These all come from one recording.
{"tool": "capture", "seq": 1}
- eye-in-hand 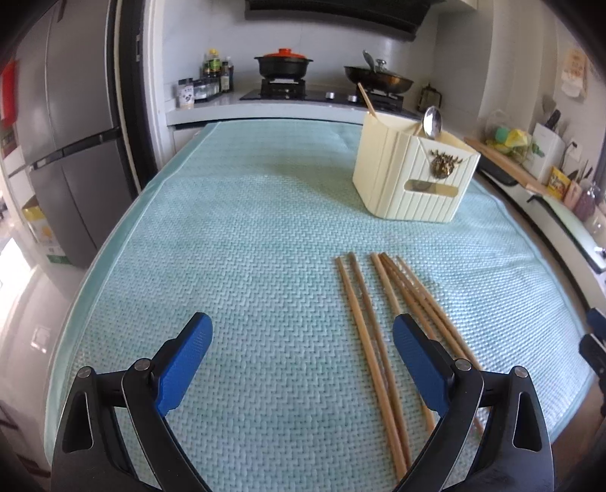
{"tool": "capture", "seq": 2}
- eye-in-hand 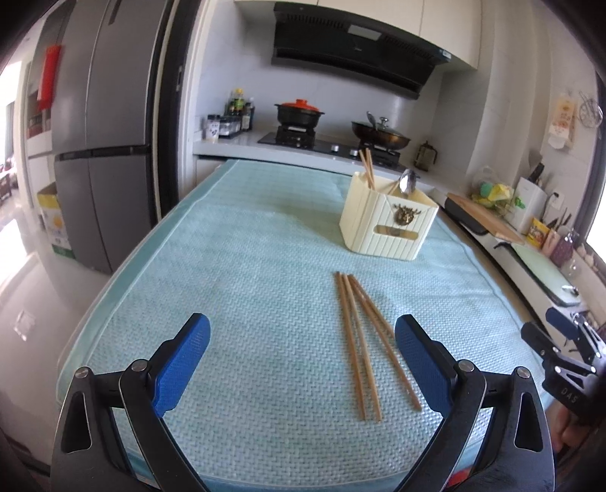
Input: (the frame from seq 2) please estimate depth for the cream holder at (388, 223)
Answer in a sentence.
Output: The z-distance from the camera to the cream holder at (388, 223) is 39.2cm.
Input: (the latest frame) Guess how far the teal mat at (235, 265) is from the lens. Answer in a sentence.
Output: The camera sees the teal mat at (235, 265) at a depth of 34.3cm.
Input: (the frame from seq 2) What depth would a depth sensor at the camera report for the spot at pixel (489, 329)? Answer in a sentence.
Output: The camera is separated from the spot at pixel (489, 329) by 30.5cm.
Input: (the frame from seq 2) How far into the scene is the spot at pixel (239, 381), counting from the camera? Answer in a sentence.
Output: The z-distance from the camera to the spot at pixel (239, 381) is 19.8cm.
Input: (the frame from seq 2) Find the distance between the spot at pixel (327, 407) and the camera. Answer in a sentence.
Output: From the lens, the spot at pixel (327, 407) is about 18.9cm away.
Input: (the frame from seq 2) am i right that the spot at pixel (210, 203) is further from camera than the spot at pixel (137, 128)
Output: no
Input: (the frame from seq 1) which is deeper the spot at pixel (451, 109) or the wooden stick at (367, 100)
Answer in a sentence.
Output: Comparing the wooden stick at (367, 100) and the spot at pixel (451, 109), the more distant object is the spot at pixel (451, 109).
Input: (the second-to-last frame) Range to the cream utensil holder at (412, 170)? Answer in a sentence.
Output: The photo places the cream utensil holder at (412, 170) at a depth of 25.4cm.
